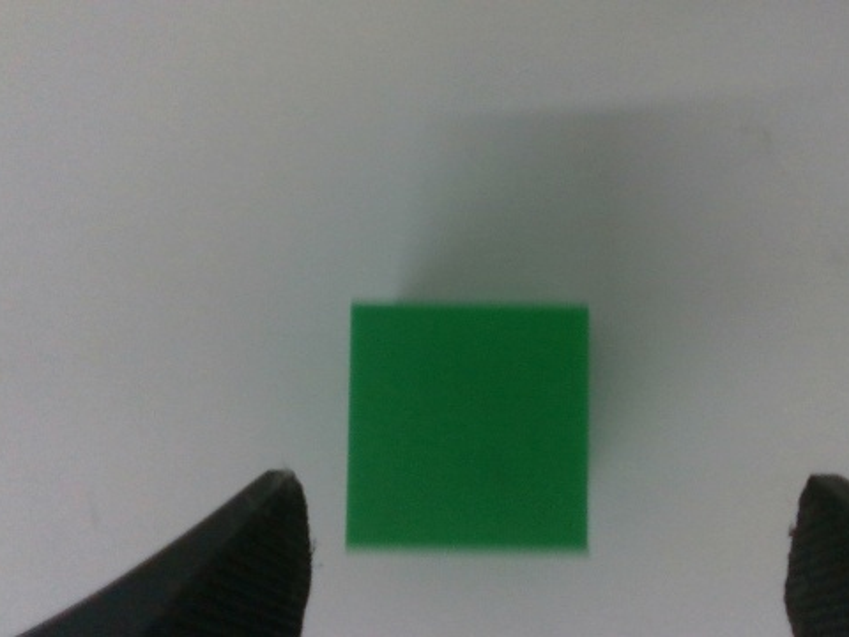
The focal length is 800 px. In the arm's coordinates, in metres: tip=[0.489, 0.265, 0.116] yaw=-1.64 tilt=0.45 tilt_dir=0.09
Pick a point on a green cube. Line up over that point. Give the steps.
Green cube: at (467, 425)
Spot straight below the gripper: (554, 486)
Offset right in the picture ≈ -0.018 m
Offset up in the picture ≈ 0.013 m
Picture right, in the arm's axes = (cos(yaw), sin(yaw)) = (cos(-1.64), sin(-1.64)) = (-0.069, -0.998)
Picture up, in the arm's axes = (-sin(yaw), cos(yaw)) = (0.998, -0.069)
Move = offset right * picture right + offset up * picture up = -0.018 * (-0.069, -0.998) + 0.013 * (0.998, -0.069) = (0.014, 0.017) m
Goal = tip + move = (0.489, 0.265) + (0.014, 0.017) = (0.503, 0.282) m
Distance to move = sqrt(0.014^2 + 0.017^2) = 0.022 m
Lined up before moving (within 0.02 m)? 0.022 >= 0.02, so no
